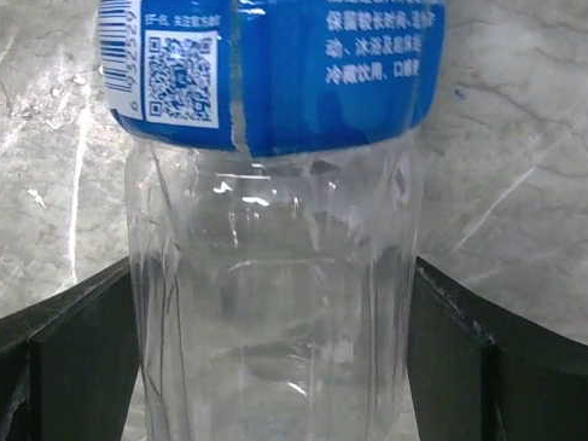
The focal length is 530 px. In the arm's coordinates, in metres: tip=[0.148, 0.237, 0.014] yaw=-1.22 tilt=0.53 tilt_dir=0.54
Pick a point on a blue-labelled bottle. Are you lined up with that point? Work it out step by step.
Blue-labelled bottle: at (273, 13)
Going straight down, the gripper lands at: (275, 264)
Error right in the image: about 0.010 m
Error up in the image: about 0.068 m
Image right, in the arm's axes = (cos(yaw), sin(yaw)) = (cos(-1.22), sin(-1.22)) = (0.344, -0.939)
Image up, in the arm's axes = (-sin(yaw), cos(yaw)) = (0.939, 0.344)
Move = error right * image right + error up * image up = 0.010 * (0.344, -0.939) + 0.068 * (0.939, 0.344) = (0.067, 0.014) m
Target = tip + move = (0.148, 0.237) + (0.067, 0.014) = (0.215, 0.251) m
Length of the move = sqrt(0.067^2 + 0.014^2) = 0.068 m
Lined up (within 0.02 m)? 0.068 >= 0.02, so no
